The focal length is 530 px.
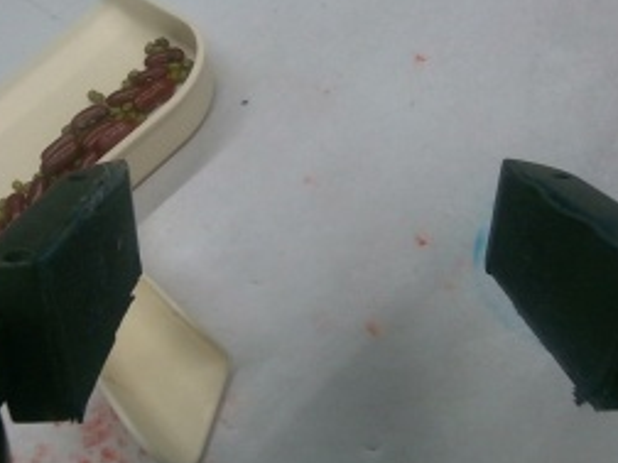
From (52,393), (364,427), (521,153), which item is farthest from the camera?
(521,153)

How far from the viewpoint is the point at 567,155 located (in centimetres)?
15.7

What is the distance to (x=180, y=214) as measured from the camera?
0.17 meters

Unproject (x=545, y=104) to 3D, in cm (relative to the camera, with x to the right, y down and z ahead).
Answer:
(7.3, -4.0, 16.8)

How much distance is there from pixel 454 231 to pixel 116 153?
0.11 meters

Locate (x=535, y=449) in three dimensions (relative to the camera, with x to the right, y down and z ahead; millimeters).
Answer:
(51, 49, 122)

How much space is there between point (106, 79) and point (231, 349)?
13.1 centimetres

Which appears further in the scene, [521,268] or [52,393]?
[521,268]

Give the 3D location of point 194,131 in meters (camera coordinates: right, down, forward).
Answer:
(-0.041, -0.036, 0.191)

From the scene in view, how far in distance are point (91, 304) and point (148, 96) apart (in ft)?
0.42

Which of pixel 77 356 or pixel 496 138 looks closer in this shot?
pixel 77 356

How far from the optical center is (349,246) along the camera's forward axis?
15.6 centimetres

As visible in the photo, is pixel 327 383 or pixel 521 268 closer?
pixel 521 268

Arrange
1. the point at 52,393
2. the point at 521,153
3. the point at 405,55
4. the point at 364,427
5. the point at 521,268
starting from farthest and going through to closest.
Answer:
the point at 405,55
the point at 521,153
the point at 364,427
the point at 521,268
the point at 52,393

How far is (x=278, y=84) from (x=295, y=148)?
0.03m

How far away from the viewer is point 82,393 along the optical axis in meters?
0.08

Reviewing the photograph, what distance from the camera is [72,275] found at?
80mm

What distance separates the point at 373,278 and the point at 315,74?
0.08 m

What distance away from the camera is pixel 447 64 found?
0.602 feet

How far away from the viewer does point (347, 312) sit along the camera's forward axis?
0.15m

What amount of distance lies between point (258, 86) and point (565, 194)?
5.16 inches

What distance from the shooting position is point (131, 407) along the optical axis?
0.14 metres

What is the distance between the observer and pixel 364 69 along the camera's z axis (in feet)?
0.62
